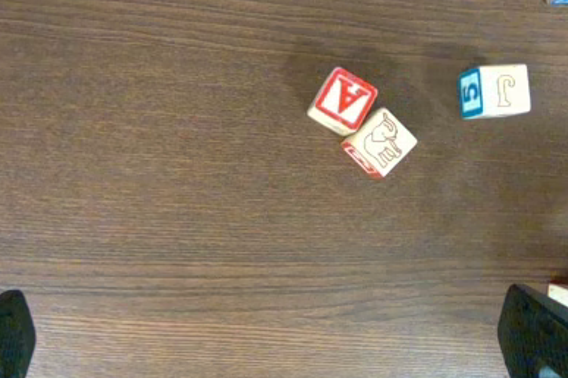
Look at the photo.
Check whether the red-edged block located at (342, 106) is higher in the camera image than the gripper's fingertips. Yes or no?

yes

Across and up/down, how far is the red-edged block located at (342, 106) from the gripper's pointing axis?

right: 44 mm, down: 32 mm

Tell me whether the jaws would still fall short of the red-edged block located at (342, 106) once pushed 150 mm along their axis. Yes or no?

yes

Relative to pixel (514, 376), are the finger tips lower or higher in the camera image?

higher

